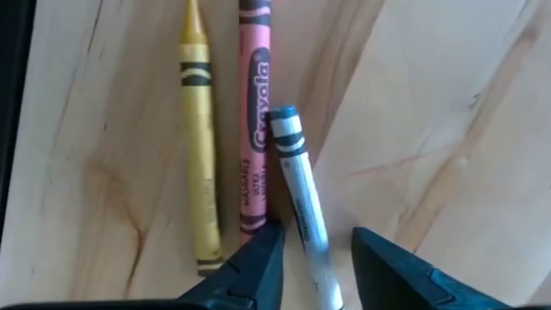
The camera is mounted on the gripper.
If the picture were rotated 90 degrees to the left, would the grey crayon at 306,217 sit above or below the yellow crayon at 199,142?
Answer:
Above
From the camera's spot, on which side of the yellow crayon at 199,142 should I tell someone to look for the grey crayon at 306,217, left or right?
Answer:
Right
